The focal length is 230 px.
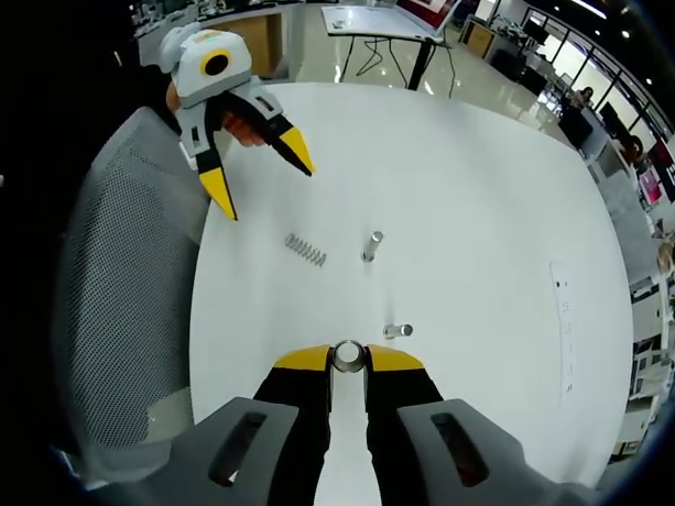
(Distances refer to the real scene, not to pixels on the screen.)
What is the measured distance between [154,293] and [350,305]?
9.59 inches

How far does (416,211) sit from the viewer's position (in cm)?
31.2

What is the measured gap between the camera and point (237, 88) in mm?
171

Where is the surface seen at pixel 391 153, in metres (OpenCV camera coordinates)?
(0.089, -0.164, 0.352)

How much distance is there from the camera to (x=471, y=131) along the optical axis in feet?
1.332

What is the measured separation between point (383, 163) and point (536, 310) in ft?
1.146

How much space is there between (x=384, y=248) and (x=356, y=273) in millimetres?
50

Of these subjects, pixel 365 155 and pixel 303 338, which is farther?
pixel 365 155

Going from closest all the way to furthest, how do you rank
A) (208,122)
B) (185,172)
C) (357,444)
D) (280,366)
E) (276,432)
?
1. (276,432)
2. (280,366)
3. (208,122)
4. (357,444)
5. (185,172)

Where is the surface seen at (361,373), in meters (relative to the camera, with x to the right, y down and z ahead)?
(0.026, 0.132, 0.230)

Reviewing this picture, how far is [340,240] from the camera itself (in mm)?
288

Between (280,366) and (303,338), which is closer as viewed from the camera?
(280,366)

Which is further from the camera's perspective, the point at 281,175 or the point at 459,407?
the point at 281,175

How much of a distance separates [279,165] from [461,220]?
0.288 m

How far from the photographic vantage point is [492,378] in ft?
0.741

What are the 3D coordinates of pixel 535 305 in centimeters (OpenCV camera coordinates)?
(31.6, 8.7, 26.7)

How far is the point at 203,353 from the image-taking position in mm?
223

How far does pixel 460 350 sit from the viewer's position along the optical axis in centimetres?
24.2

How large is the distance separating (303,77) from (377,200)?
2.095 metres

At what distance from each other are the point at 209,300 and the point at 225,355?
0.225 ft

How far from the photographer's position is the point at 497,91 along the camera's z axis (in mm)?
1984

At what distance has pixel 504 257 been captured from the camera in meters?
0.294

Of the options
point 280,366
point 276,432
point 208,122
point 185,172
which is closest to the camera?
point 276,432
